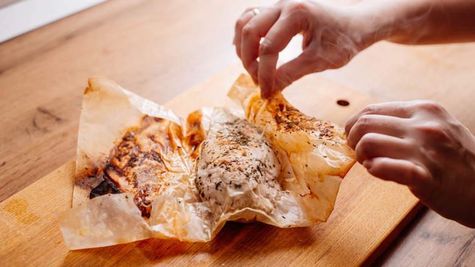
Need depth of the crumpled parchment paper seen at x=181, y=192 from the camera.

61.4 centimetres

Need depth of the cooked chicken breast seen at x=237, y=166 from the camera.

59.6 centimetres

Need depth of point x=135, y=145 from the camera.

66.9 centimetres

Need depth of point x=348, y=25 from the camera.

68.6 centimetres

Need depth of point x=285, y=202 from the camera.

59.8 centimetres

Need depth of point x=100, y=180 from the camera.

62.6 centimetres

